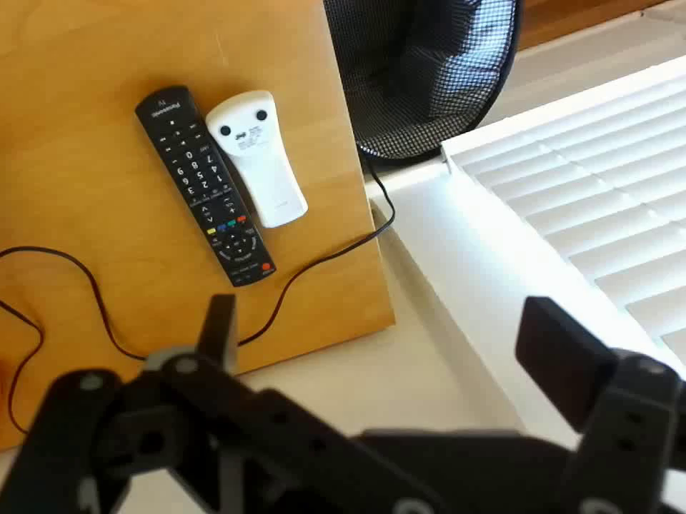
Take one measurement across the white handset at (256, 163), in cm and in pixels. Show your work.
Physical size ≈ 13.3 cm
Edge pixels: (234, 95), (278, 226)
Size in the image = √((278 - 234)² + (226 - 95)²) = 138 px
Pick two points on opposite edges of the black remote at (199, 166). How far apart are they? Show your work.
Physical size ≈ 21.1 cm
Edge pixels: (157, 91), (262, 279)
Size in the image = √((262 - 157)² + (279 - 91)²) = 215 px
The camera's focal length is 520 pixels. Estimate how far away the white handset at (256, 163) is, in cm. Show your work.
Distance from the camera = focal length · physical size / size in the image = 520 · 13.3 / 138 = 50.1 cm
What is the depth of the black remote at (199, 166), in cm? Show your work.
Distance from the camera = focal length · physical size / size in the image = 520 · 21.1 / 215 = 51.0 cm
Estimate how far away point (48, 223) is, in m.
0.51
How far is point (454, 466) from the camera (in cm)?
8.7
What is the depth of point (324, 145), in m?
0.51
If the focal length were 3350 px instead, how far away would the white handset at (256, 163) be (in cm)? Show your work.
Distance from the camera = focal length · physical size / size in the image = 3350 · 13.3 / 138 = 322.9 cm
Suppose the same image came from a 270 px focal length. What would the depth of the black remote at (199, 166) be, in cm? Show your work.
Distance from the camera = focal length · physical size / size in the image = 270 · 21.1 / 215 = 26.5 cm
